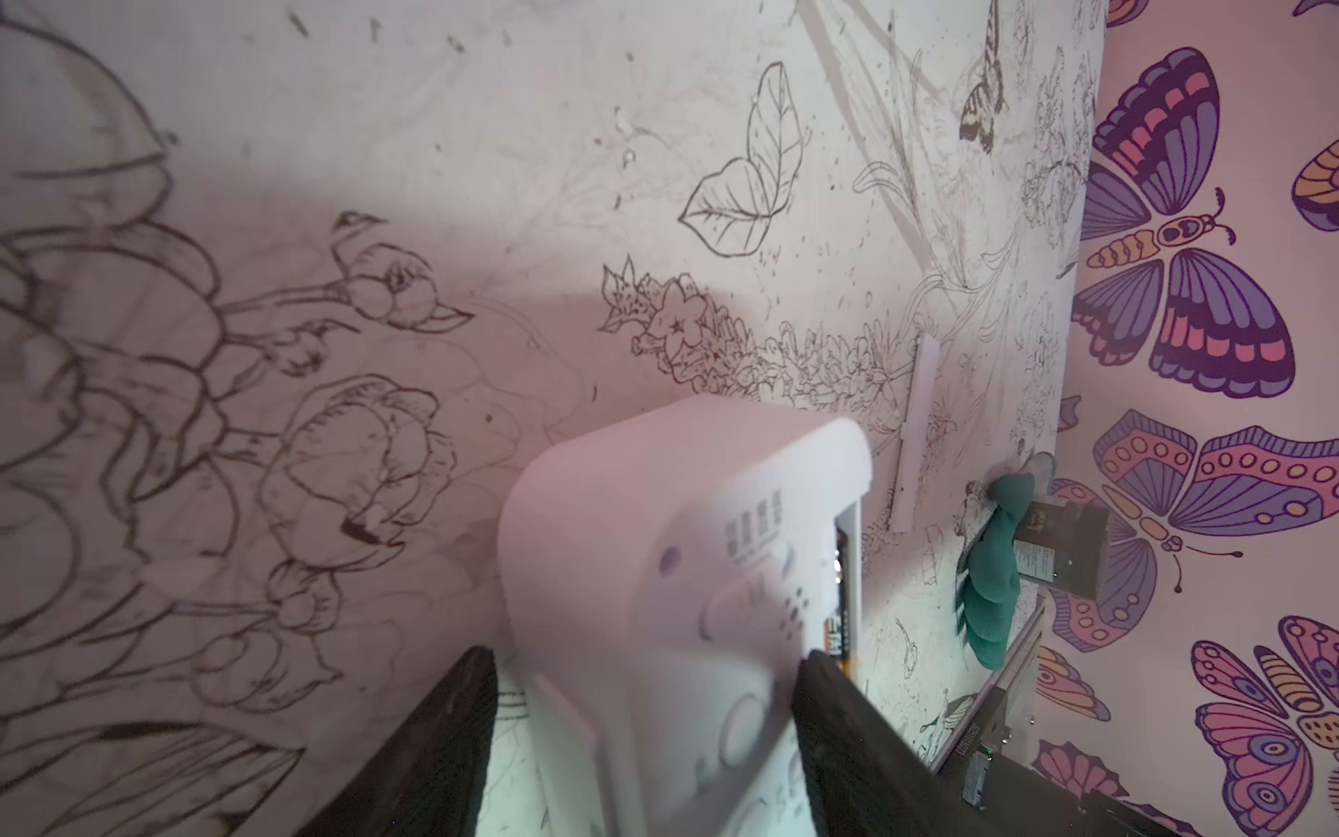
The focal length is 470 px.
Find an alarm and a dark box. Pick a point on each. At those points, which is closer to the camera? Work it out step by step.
Alarm: pixel (652, 543), depth: about 6.6 cm
Dark box: pixel (1065, 543), depth: about 35.7 cm
Comparison: 6.6 < 35.7
Answer: alarm
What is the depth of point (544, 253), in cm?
10.1
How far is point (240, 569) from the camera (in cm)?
7.3
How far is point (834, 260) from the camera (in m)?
0.178
